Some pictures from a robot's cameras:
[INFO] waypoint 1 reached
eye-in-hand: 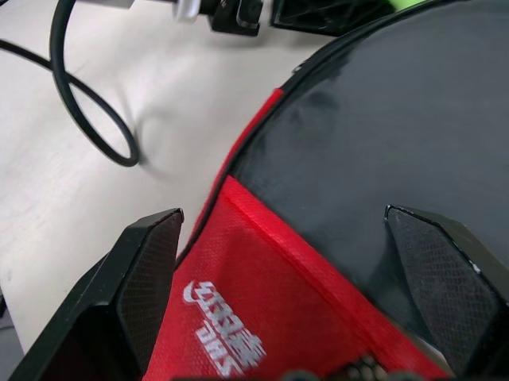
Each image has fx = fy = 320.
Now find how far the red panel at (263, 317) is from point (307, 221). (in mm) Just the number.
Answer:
38
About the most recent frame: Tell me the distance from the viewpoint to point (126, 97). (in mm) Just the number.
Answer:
227
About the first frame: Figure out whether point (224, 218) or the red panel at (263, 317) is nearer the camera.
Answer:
red panel at (263, 317)
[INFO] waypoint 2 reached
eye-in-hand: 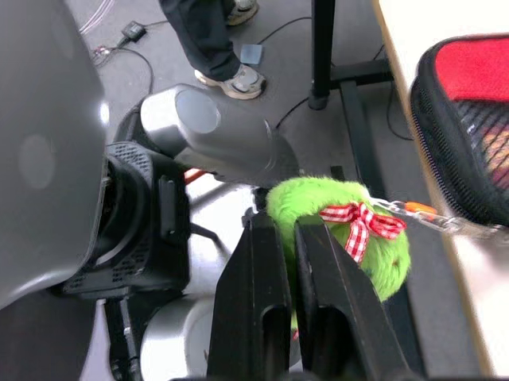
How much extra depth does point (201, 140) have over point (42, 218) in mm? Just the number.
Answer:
173
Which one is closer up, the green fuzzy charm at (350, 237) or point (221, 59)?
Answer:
green fuzzy charm at (350, 237)
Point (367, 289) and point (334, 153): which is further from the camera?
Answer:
point (334, 153)
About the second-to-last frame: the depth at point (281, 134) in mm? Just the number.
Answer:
143
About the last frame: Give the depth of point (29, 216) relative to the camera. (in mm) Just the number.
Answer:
94
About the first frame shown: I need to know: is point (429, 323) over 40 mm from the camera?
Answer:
Yes
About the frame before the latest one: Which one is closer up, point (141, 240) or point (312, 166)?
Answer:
point (141, 240)
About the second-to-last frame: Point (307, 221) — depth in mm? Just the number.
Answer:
119
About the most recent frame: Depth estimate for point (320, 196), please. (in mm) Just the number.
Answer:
104
